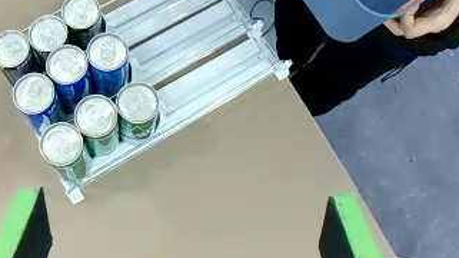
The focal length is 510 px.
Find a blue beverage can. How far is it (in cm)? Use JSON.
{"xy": [109, 53], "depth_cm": 63.0}
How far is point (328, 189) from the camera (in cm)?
72.9
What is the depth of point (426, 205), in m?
1.669
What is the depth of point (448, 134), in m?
1.769
